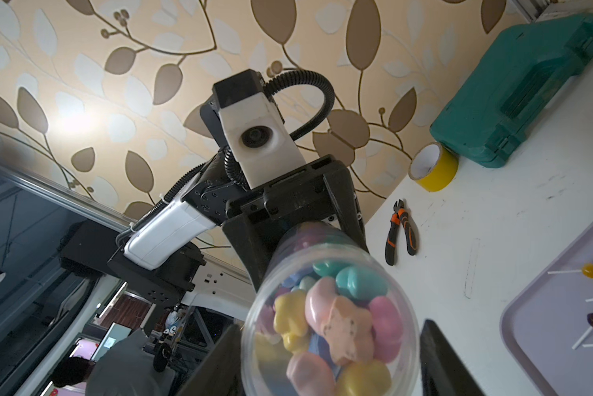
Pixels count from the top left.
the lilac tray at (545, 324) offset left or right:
Right by 24.6 cm.
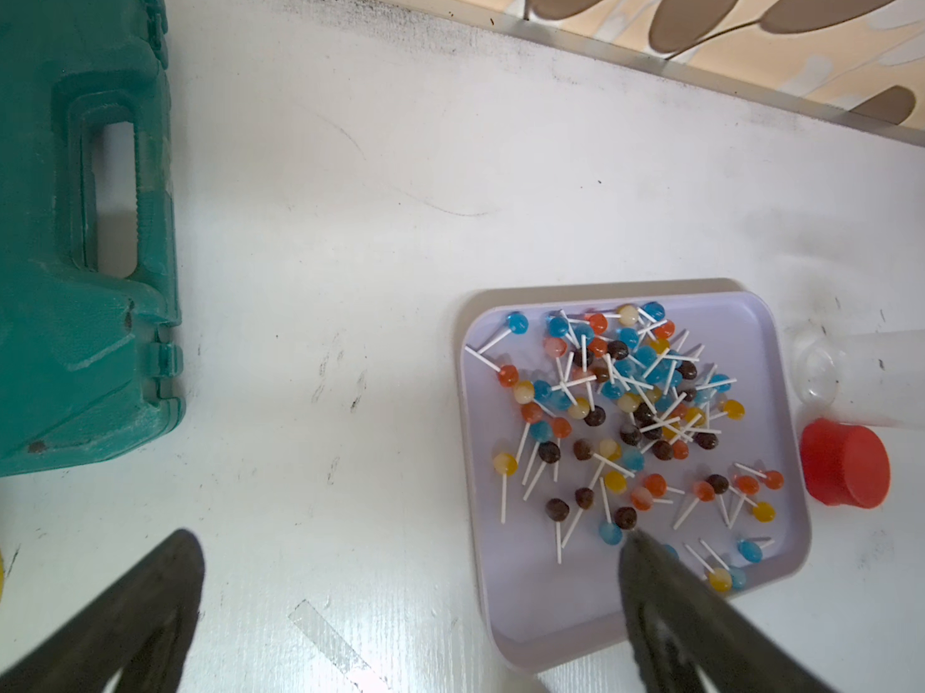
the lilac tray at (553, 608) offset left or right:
Right by 9.8 cm.
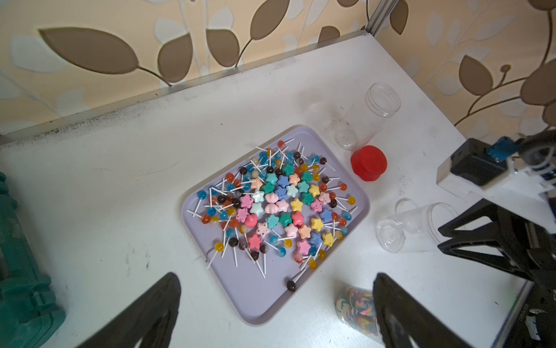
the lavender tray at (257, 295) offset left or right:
Left by 3.0 cm.
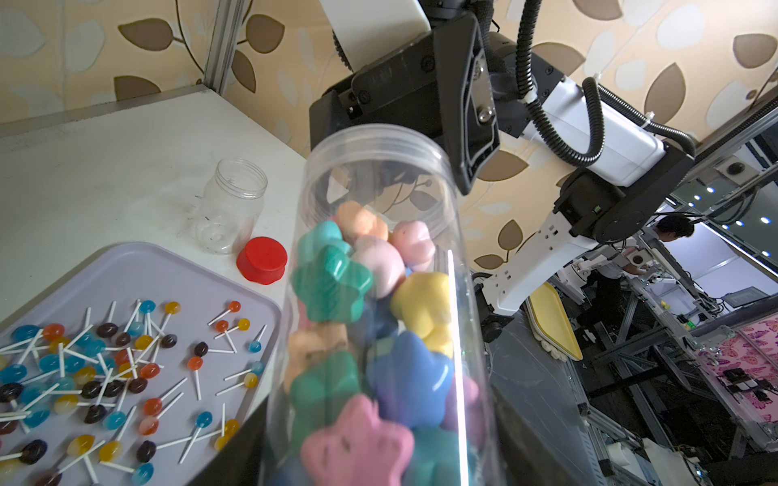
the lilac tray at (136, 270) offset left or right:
Left by 31.2 cm.
